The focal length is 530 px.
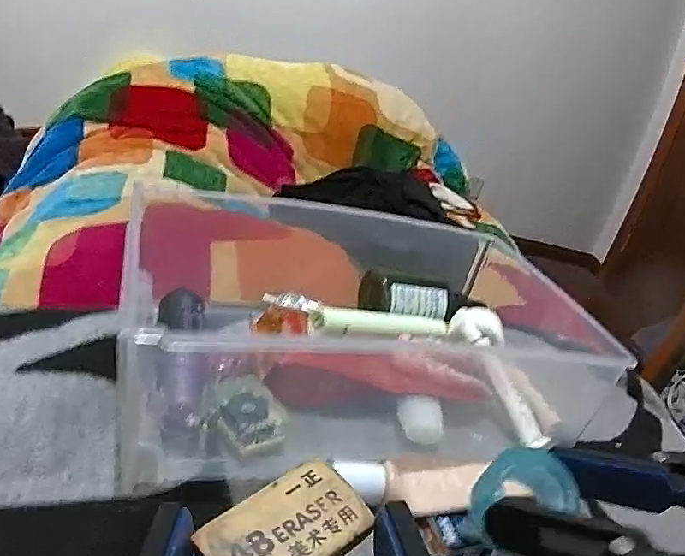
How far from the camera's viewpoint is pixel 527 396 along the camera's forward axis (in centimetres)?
23.8

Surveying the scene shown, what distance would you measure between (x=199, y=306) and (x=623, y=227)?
2.57m

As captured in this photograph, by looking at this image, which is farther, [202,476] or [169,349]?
[202,476]

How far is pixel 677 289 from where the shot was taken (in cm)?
198.3

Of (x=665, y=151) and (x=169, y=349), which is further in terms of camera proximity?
(x=665, y=151)

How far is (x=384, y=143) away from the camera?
38.32 inches

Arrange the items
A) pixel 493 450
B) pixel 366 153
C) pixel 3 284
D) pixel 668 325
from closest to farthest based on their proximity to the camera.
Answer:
pixel 493 450, pixel 3 284, pixel 366 153, pixel 668 325

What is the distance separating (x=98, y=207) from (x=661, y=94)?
8.268 ft

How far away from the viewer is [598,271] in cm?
250.8

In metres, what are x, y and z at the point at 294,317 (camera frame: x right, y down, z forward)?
(-0.025, 0.021, 0.278)

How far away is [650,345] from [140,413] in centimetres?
199.7

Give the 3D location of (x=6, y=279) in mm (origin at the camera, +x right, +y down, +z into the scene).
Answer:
(-302, -12, 411)

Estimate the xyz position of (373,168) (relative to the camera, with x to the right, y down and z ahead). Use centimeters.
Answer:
(5.5, -18.9, 89.6)

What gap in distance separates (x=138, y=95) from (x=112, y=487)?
0.74 meters

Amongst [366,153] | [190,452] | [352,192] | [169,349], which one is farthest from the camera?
[366,153]

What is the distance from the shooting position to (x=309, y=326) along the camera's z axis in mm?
269

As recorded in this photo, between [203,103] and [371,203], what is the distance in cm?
32.1

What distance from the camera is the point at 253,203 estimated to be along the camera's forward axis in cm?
31.1

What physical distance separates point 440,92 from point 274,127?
46.92 inches

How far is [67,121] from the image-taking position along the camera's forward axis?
72.0 cm

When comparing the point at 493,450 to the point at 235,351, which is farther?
the point at 493,450

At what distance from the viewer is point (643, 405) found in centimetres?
36.9

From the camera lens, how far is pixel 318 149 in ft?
3.05
